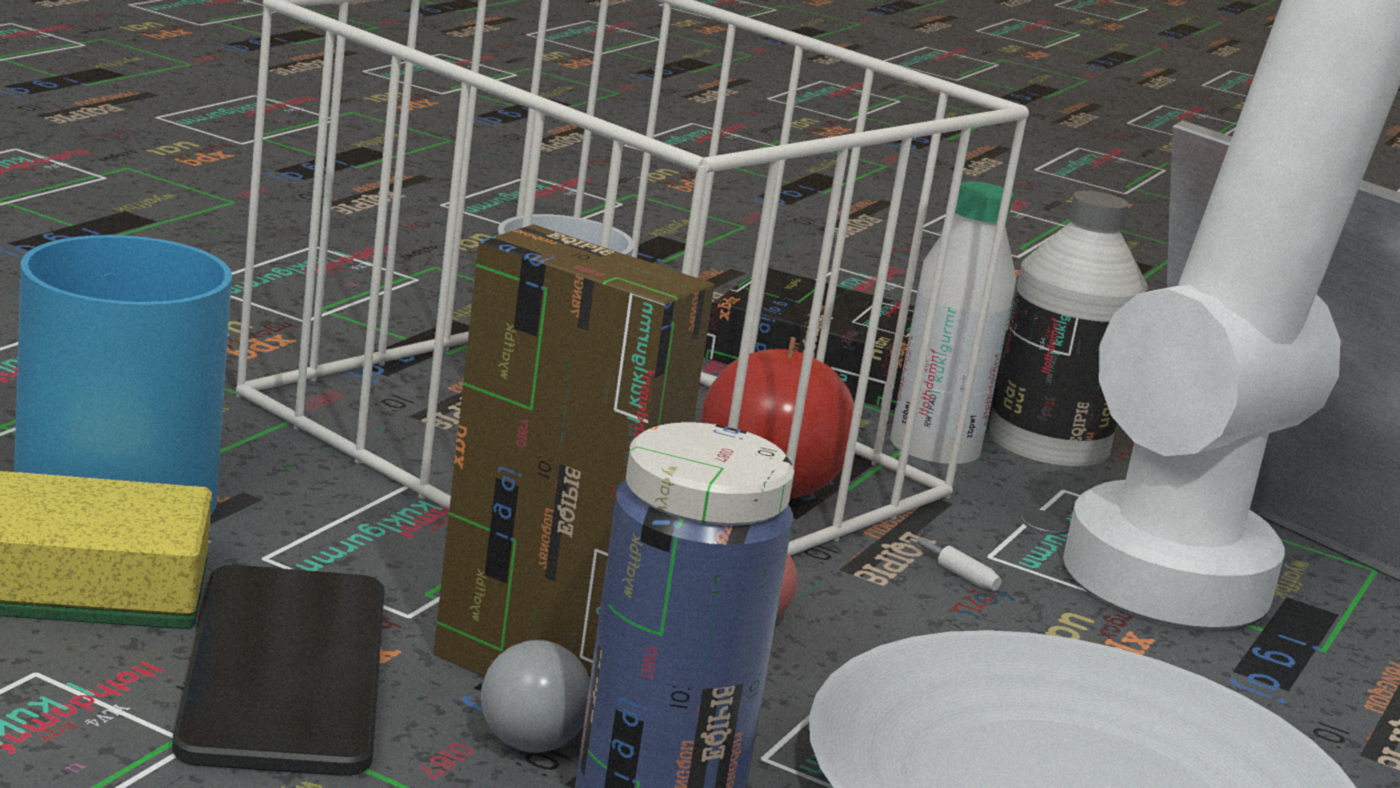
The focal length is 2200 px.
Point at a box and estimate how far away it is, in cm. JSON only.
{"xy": [555, 432], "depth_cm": 84.9}
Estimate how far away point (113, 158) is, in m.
1.484
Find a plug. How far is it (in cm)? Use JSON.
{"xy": [963, 566], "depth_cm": 104.9}
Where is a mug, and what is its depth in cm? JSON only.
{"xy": [122, 361], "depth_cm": 93.5}
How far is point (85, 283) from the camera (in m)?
1.003
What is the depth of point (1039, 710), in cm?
92.9
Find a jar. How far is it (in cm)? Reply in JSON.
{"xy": [687, 610], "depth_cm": 76.1}
